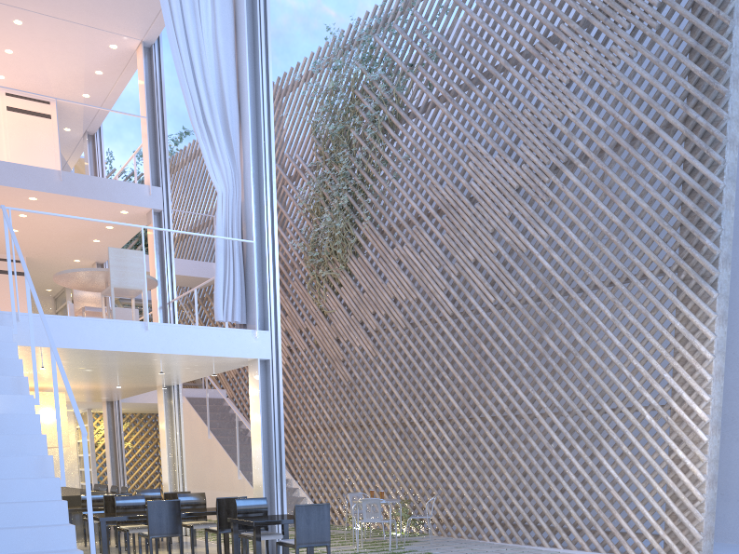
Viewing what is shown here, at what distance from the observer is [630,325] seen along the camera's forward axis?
16.3 feet

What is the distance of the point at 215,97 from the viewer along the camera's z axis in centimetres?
515

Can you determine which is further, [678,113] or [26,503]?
[678,113]

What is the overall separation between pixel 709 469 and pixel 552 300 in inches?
107

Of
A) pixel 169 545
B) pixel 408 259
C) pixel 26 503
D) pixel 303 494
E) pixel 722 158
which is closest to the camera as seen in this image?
pixel 26 503

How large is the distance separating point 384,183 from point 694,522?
147 inches

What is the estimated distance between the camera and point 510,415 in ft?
18.0

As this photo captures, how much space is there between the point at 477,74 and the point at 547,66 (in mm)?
624

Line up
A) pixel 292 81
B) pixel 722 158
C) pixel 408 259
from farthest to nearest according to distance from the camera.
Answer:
pixel 292 81 > pixel 408 259 > pixel 722 158

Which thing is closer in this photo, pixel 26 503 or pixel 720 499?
pixel 26 503

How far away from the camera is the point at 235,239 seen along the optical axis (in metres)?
4.83

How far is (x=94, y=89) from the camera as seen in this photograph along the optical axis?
757 cm

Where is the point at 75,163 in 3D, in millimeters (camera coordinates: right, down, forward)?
(-3099, -1098, 9138)

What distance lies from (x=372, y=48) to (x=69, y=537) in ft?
17.4

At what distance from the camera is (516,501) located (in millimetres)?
5314

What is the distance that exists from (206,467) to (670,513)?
4.87 meters

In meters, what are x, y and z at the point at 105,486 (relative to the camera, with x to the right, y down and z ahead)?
(-2.43, 1.80, 6.88)

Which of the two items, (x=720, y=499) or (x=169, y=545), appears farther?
(x=720, y=499)

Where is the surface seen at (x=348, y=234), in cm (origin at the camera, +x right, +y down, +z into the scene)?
(-18, -32, 720)

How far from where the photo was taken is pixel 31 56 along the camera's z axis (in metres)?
7.01

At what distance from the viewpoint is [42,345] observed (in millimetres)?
4133

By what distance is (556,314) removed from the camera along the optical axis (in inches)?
210

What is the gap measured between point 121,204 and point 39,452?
345 cm
